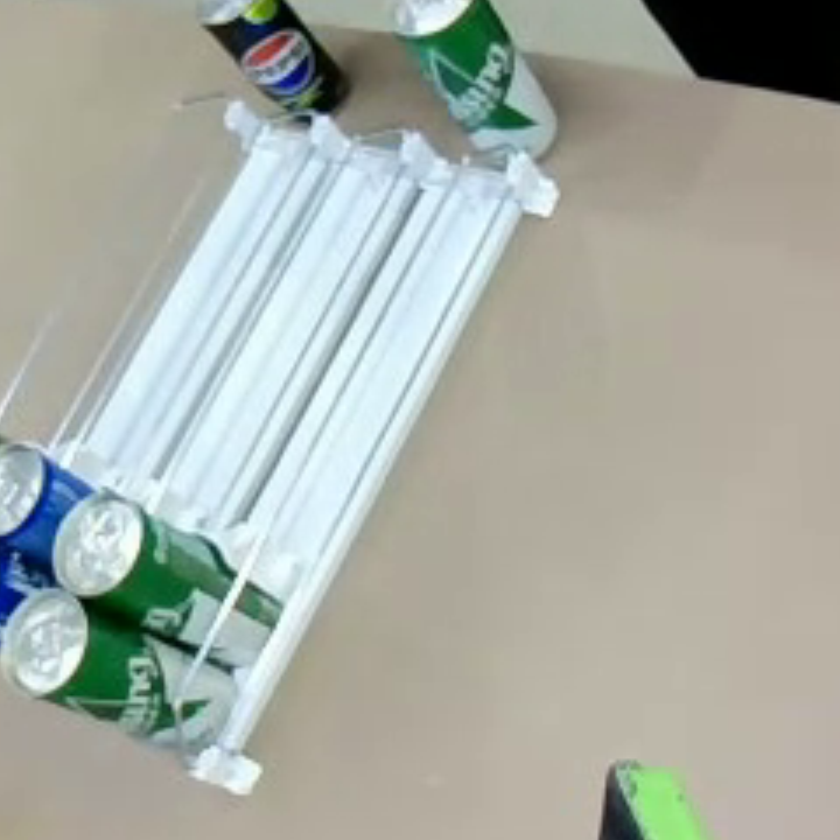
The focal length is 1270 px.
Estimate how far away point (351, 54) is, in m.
0.849
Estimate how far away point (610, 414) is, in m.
0.637
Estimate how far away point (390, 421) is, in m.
0.698
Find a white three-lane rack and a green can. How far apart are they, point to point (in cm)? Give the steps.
White three-lane rack: pixel (260, 383), depth: about 75.7 cm
Green can: pixel (446, 19), depth: about 63.3 cm
Difference across the image: about 21.0 cm
Depth difference = 75.7 - 63.3 = 12.4 cm
Straight-line distance = sqrt(difference across the image^2 + depth difference^2) = sqrt(21.0^2 + 12.4^2) = 24.4 cm
